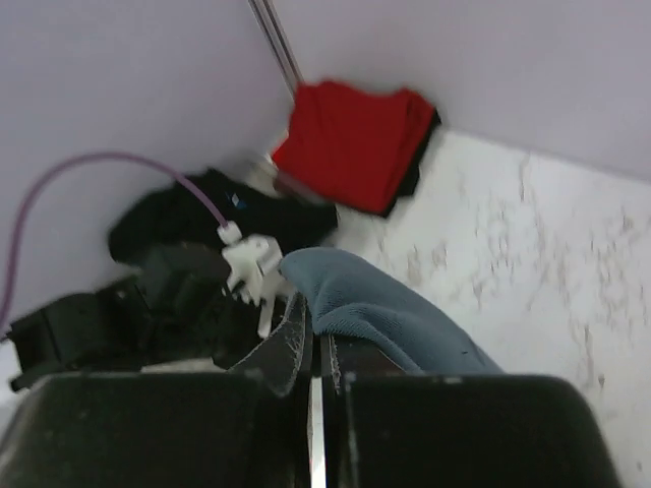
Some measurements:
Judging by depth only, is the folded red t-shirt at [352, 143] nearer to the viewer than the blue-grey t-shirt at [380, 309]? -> No.
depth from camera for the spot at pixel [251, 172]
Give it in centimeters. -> About 86.0 cm.
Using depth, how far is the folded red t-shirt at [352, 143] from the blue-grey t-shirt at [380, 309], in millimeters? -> About 595 mm.
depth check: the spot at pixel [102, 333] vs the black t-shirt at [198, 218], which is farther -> The black t-shirt at [198, 218].
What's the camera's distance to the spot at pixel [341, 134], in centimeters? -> About 69.9 cm.
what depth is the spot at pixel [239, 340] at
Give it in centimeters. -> About 42.7 cm.
